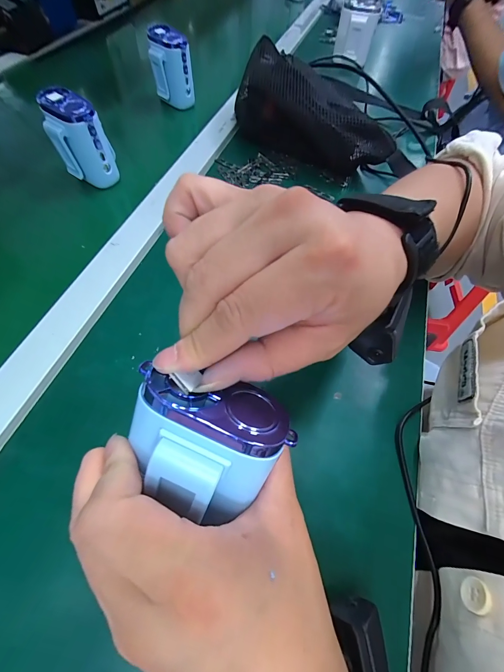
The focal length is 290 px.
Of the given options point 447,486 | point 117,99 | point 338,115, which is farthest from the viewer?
point 117,99

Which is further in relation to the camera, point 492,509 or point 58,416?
point 58,416

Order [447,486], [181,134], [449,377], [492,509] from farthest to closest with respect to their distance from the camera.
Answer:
[181,134], [449,377], [447,486], [492,509]

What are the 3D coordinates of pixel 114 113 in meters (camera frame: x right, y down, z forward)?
(-0.351, -0.567, 0.740)

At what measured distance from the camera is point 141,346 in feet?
0.845

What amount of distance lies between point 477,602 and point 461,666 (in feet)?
0.097

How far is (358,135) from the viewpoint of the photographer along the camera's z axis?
0.346 m

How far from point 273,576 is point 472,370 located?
0.545 feet

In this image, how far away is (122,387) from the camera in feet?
0.804

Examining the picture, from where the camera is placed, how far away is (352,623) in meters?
0.147

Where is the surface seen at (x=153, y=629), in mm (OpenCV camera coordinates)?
(-31, 93, 92)

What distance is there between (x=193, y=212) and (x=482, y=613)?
239 millimetres

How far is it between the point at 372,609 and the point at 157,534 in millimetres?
144

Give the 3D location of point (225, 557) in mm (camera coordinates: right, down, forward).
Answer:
(-9, 77, 101)

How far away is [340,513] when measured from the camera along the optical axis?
0.654 feet

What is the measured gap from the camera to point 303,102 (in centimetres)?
34.5

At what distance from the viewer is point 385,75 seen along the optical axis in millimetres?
687

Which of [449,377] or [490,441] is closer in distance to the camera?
[490,441]

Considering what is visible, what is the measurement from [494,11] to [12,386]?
3.047ft

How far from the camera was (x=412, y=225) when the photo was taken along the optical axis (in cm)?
15.0

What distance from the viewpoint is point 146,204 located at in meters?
0.354

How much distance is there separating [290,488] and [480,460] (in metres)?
0.117
